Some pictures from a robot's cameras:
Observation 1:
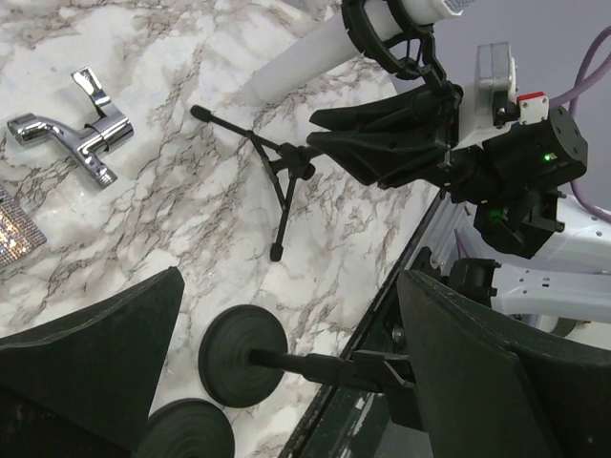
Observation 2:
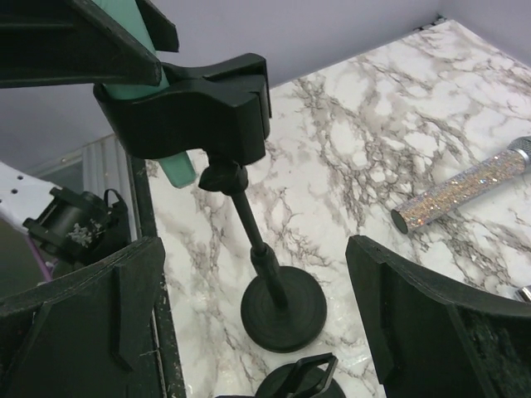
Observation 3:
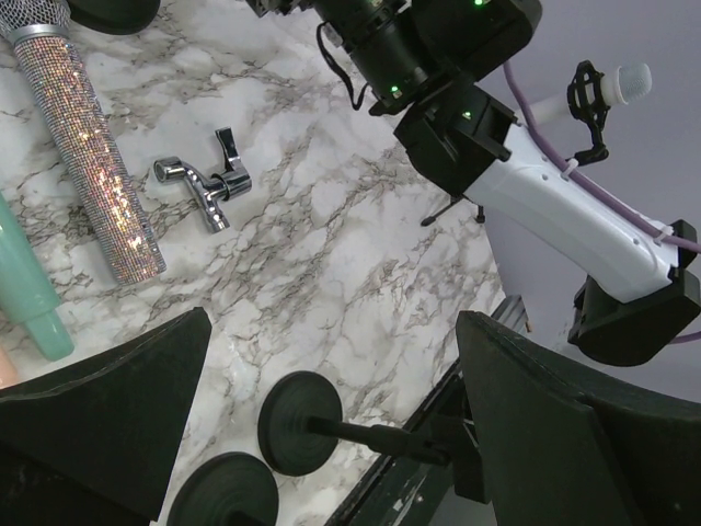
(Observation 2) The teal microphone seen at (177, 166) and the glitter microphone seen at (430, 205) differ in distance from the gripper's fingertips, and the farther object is the glitter microphone.
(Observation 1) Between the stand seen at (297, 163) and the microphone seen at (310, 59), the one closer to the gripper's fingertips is the microphone.
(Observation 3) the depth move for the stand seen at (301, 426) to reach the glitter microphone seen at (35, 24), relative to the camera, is closer
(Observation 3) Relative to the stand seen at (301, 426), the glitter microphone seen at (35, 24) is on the left in the image.
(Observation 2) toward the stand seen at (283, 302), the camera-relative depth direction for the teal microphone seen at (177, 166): farther
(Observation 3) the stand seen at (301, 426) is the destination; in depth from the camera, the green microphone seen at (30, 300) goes farther
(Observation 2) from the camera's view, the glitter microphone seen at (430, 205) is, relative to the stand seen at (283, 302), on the right.
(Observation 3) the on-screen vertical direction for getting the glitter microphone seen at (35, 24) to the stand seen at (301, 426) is down
